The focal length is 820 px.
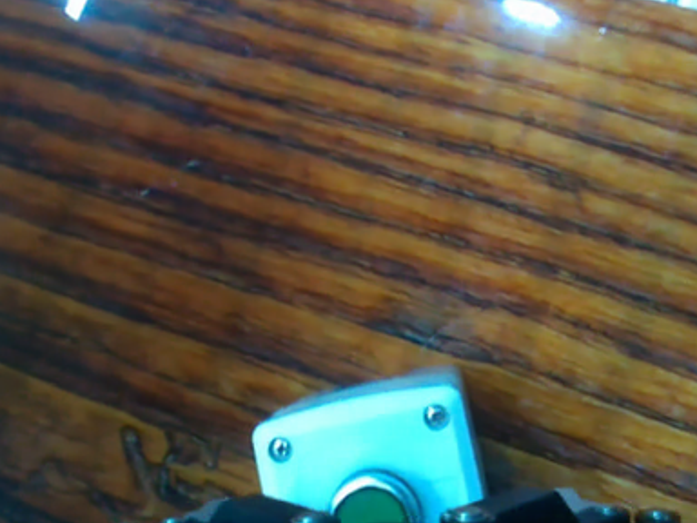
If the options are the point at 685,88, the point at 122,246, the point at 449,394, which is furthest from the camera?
the point at 122,246

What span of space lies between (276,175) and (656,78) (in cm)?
15.8

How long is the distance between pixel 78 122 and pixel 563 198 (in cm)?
20.5

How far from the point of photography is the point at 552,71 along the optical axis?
326mm

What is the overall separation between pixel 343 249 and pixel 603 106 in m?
0.119

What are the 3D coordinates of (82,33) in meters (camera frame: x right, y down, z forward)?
(-0.112, -0.096, 0.357)

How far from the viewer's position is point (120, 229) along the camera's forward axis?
352 mm

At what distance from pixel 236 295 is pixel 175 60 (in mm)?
102

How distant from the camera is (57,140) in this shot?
0.357m

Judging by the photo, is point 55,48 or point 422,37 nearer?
point 422,37

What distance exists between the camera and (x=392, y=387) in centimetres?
27.0

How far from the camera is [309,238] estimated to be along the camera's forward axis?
1.113 feet

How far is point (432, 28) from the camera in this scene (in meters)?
0.335

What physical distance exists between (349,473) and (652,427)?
13.1cm

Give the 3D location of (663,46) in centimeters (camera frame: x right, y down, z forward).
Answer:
(12.5, -8.6, 32.0)

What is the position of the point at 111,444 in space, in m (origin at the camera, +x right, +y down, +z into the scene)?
(-0.098, 0.076, 0.349)

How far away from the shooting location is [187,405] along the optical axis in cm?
34.5

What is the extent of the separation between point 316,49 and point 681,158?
0.505 ft

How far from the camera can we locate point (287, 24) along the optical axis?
0.344 m

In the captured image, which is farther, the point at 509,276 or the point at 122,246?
the point at 122,246

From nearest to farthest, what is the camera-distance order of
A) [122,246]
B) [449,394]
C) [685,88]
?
[449,394] → [685,88] → [122,246]

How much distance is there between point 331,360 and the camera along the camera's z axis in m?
0.336

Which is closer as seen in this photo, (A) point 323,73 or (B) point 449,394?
(B) point 449,394
